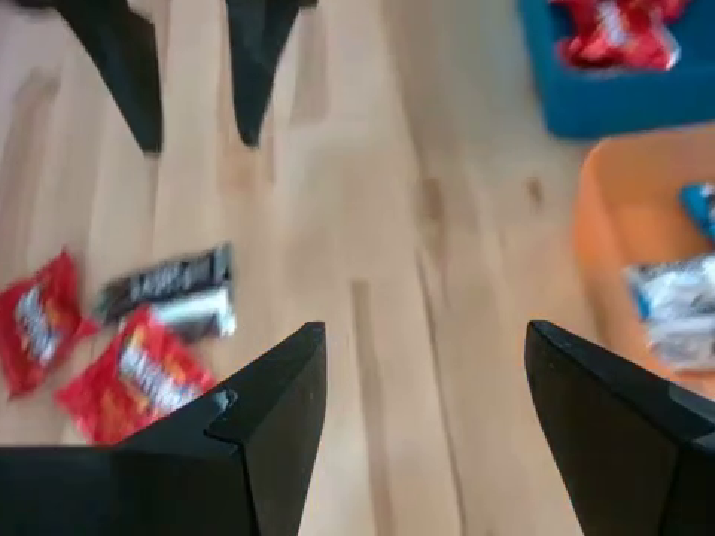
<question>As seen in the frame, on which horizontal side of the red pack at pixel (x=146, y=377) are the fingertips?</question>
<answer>right</answer>
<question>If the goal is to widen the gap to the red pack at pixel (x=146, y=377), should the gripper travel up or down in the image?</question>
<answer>up</answer>
